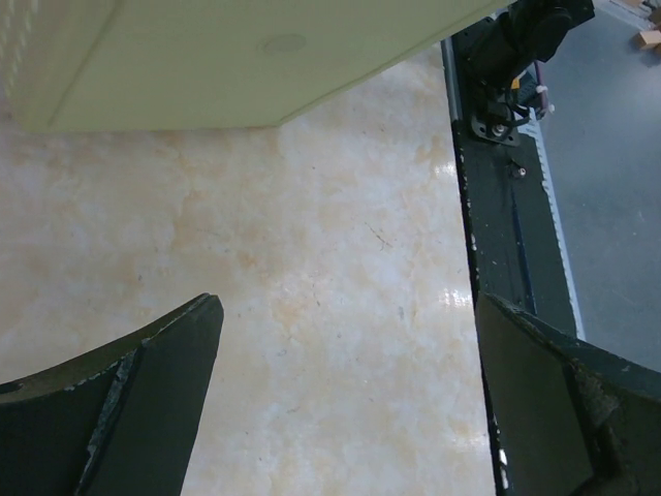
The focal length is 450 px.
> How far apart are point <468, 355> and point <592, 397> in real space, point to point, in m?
About 0.319 m apart.
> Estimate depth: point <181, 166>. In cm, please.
33.6 cm or so.
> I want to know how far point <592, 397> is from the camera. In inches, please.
3.0 in.
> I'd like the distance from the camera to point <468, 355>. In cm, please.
Roughly 37.9 cm.
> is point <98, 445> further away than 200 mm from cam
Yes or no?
no
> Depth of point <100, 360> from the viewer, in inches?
Roughly 3.6 in from the viewpoint.
